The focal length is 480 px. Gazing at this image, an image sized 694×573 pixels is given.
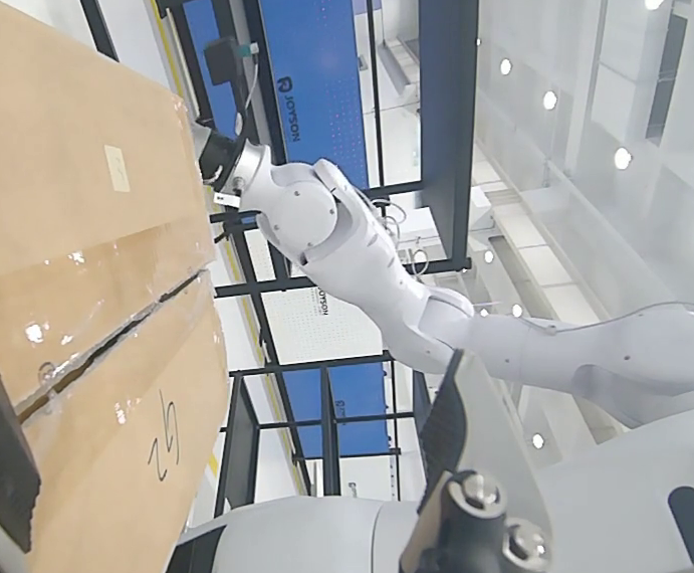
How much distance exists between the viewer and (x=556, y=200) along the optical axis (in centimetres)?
564.7

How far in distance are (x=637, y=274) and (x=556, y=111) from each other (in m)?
1.903

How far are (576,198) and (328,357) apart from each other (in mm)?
3157

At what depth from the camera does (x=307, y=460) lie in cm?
398.8

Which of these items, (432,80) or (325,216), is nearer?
(325,216)

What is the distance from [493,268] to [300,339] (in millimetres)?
2734

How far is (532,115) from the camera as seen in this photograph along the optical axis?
5910 mm

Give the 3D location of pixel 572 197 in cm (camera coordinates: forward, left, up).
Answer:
(553.7, -221.9, 87.2)

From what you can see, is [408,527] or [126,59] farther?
[126,59]

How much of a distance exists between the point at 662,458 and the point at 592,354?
0.675 ft

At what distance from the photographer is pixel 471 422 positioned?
102 mm

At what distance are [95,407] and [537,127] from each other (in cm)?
633.1

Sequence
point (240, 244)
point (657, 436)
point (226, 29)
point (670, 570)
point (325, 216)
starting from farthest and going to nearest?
point (240, 244) → point (226, 29) → point (325, 216) → point (657, 436) → point (670, 570)

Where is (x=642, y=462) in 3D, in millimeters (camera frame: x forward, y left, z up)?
(461, -253, -153)

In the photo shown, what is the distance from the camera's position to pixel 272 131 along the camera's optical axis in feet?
3.751

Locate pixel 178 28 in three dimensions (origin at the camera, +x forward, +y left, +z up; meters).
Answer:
(2.639, 0.917, 1.441)

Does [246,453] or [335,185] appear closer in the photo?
[335,185]

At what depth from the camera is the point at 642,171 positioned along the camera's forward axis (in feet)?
16.557

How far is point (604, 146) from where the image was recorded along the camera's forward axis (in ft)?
17.615

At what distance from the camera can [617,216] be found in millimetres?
5253

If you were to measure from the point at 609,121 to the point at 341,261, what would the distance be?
5.401 m

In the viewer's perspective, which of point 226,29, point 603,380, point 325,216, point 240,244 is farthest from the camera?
point 240,244

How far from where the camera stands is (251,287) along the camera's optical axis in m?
1.013
